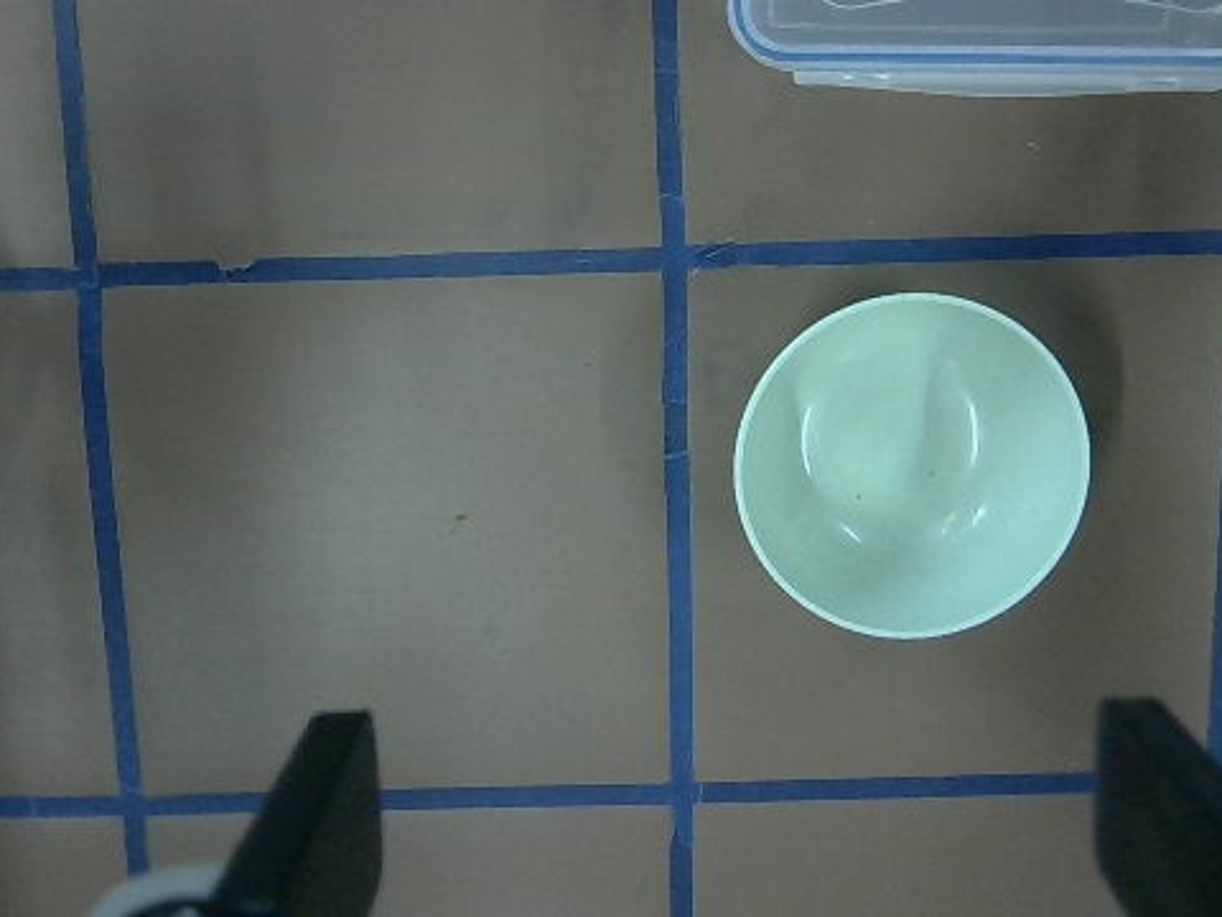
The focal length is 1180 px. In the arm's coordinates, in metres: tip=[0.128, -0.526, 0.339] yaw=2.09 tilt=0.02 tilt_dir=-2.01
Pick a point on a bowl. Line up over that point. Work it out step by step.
Bowl: pixel (910, 457)
Going straight down, the gripper lands at: (682, 380)
Gap right in the image ≈ 0.096 m
Gap up in the image ≈ -0.034 m
Image right, in the arm's axes = (cos(yaw), sin(yaw)) = (cos(2.09), sin(2.09)) = (-0.496, 0.868)
Image up, in the arm's axes = (-sin(yaw), cos(yaw)) = (-0.868, -0.496)
Move = gap right × image right + gap up × image up = 0.096 × (-0.496, 0.868) + (-0.034) × (-0.868, -0.496) = (-0.018, 0.100) m
Goal = tip + move = (0.128, -0.526) + (-0.018, 0.100) = (0.110, -0.426) m
Length of the move = √((-0.018)² + 0.100²) = 0.102 m
Lined up to begin with (within 0.02 m)? 0.102 ≥ 0.02, so no
